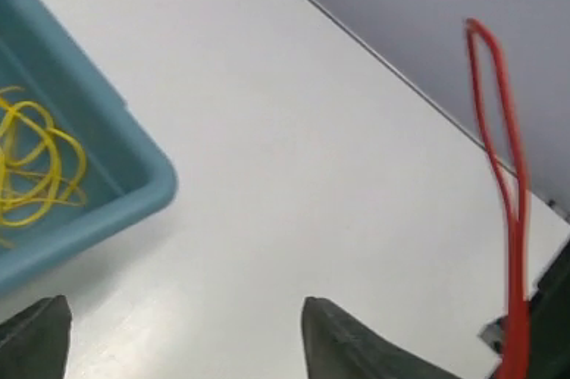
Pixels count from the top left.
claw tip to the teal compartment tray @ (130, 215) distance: 9.0 inches
